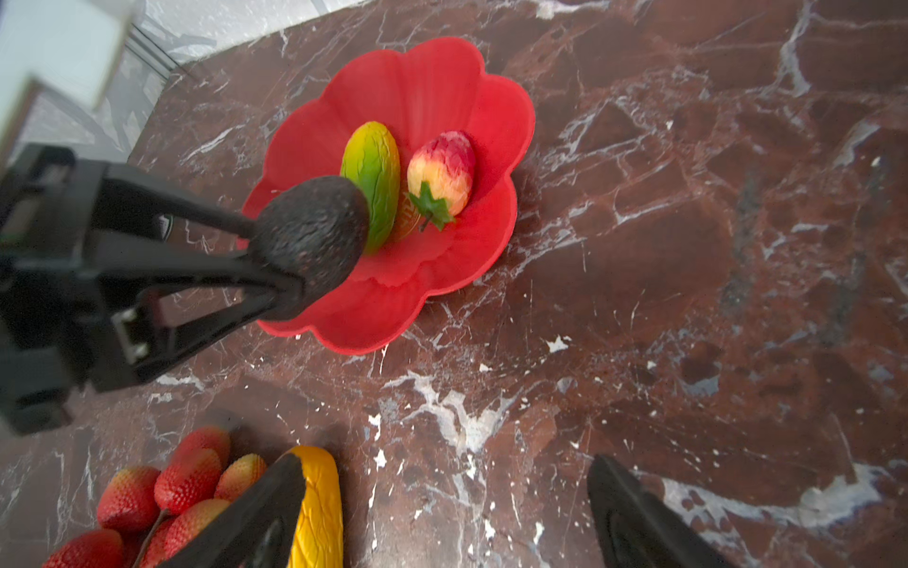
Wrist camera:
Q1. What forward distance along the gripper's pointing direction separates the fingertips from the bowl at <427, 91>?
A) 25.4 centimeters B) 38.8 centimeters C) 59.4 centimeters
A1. A)

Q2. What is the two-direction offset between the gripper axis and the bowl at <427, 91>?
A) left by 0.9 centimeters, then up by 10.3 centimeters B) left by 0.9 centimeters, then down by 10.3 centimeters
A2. A)

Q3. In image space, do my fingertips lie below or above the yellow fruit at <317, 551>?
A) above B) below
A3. A)

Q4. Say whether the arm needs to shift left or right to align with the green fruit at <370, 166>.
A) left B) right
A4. A)

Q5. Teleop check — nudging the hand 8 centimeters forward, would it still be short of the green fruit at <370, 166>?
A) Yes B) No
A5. A)

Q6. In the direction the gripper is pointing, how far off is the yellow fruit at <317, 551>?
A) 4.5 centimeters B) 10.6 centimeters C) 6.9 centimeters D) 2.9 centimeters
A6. A)

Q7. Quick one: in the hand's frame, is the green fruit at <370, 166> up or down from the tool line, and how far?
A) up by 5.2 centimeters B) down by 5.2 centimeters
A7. A)

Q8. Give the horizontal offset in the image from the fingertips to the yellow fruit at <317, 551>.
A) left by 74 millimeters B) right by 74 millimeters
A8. A)

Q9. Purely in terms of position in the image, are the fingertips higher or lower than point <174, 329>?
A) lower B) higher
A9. A)

